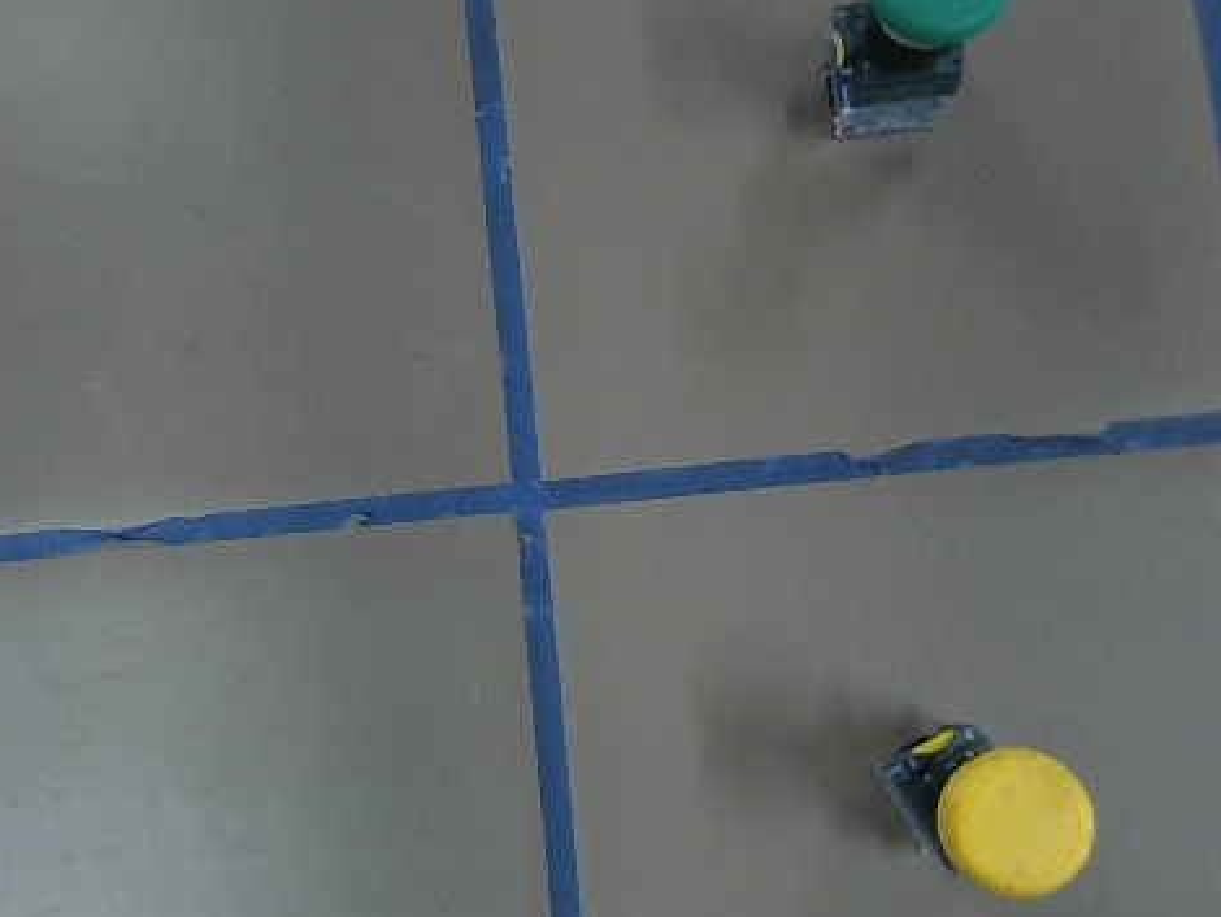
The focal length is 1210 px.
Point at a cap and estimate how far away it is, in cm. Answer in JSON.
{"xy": [1014, 811], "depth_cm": 31.1}
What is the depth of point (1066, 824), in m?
0.310
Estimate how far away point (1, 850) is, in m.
0.428
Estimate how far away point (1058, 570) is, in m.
0.385
